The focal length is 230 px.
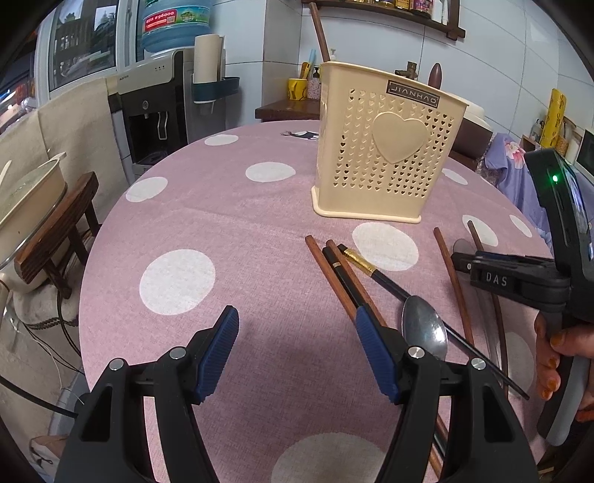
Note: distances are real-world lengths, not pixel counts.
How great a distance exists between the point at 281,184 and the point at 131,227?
19.3 centimetres

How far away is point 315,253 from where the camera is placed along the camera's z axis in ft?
0.638

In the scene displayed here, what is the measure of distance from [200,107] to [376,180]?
661mm

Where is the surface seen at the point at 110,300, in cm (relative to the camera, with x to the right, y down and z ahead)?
(-16.3, 4.4, 14.4)

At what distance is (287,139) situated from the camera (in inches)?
16.45

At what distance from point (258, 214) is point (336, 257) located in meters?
0.096

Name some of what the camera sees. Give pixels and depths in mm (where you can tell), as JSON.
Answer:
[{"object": "wooden stool", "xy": [56, 238]}, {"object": "pink dotted tablecloth", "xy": [223, 223], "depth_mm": 221}, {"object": "metal spoon", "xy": [425, 331], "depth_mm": 129}, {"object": "cream perforated utensil holder", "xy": [386, 156], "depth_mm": 188}, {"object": "water dispenser", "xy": [156, 104]}]

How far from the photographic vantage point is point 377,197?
0.224 m

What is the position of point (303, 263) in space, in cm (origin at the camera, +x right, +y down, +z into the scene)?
(0.5, 1.2, 19.1)

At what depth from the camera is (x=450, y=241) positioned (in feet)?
0.744

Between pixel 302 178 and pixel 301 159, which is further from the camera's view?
pixel 301 159

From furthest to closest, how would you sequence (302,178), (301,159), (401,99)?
(301,159) > (302,178) > (401,99)

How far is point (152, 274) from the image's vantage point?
16.9 cm

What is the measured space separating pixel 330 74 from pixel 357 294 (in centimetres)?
17.5

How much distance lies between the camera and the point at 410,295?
164 millimetres

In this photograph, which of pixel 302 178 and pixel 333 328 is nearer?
pixel 333 328

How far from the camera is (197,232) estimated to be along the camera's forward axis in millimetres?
210

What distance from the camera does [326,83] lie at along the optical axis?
15.6cm
